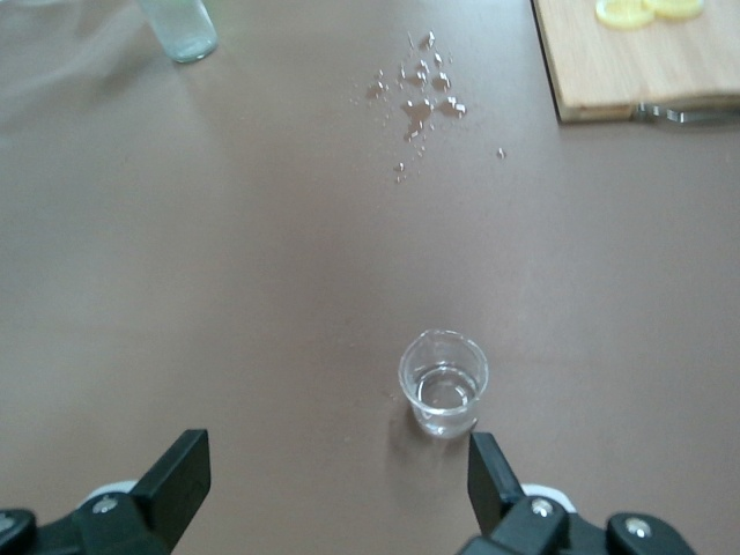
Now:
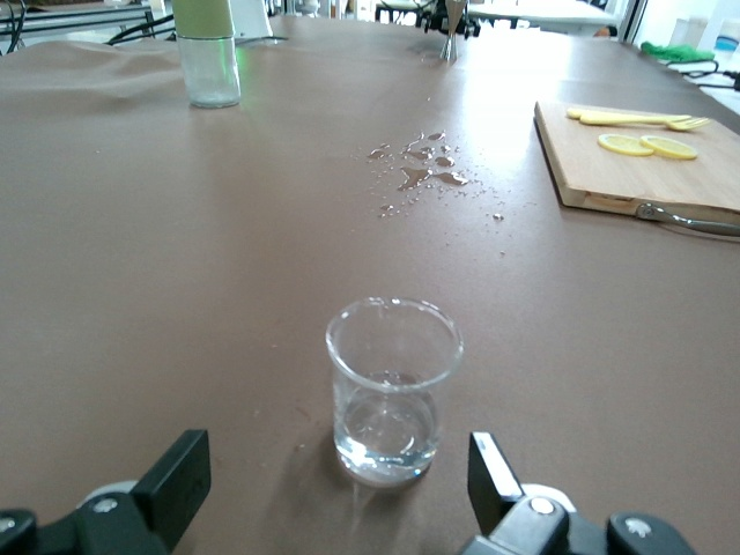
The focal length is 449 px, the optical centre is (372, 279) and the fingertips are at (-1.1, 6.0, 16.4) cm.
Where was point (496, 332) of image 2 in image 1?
[511, 291]
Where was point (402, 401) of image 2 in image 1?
[454, 375]
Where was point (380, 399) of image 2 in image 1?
[438, 376]
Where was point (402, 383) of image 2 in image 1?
[452, 367]
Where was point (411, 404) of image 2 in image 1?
[459, 377]
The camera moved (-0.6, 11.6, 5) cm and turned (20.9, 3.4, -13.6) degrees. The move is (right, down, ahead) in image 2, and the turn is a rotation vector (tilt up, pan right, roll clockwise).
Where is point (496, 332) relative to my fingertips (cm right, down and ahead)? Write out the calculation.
Same point in image 1: (511, 291)
Lens distortion: small
With the camera's turn undone = (511, 291) rotated by (-20.9, -3.4, 13.6) degrees = (466, 494)
Shift in y = 494 - 332 = 162 px
Pixels from centre = 494 - 279 = 215 px
Depth = (focal length · move down - pixels from centre · move ahead) / shift = (449 · 11.6 - 215 · 5) / 162 = (5208.4 - 1075) / 162 = 4133.4 / 162 = 25.5 cm
Right of the camera = (x - centre x) · depth / focal length = (496 - 372) · 25.5 / 449 = 7.0 cm
Down from the camera = (y - centre y) · depth / focal length = (332 - 279) · 25.5 / 449 = 3.0 cm
Offset = (right, down, depth) - fingertips = (7.0, 3.0, 25.5) - (-1.1, 6.0, 16.4) = (8.1, -3.0, 9.1) cm
Between the fingers? no
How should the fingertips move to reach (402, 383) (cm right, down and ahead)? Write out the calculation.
Same point in image 1: (452, 367)
Lens distortion: small
With the camera's turn undone = (452, 367) rotated by (-20.9, -3.4, 13.6) degrees = (388, 573)
Shift in y = 573 - 383 = 190 px
Pixels from centre = 573 - 279 = 294 px
Depth = (focal length · move down - pixels from centre · move ahead) / shift = (449 · 11.6 - 294 · 5) / 190 = (5208.4 - 1470) / 190 = 3738.4 / 190 = 19.7 cm
Right of the camera = (x - centre x) · depth / focal length = (402 - 372) · 19.7 / 449 = 1.3 cm
Down from the camera = (y - centre y) · depth / focal length = (383 - 279) · 19.7 / 449 = 4.6 cm
Offset = (right, down, depth) - fingertips = (1.3, 4.6, 19.7) - (-1.1, 6.0, 16.4) = (2.4, -1.4, 3.3) cm
Between the fingers? no
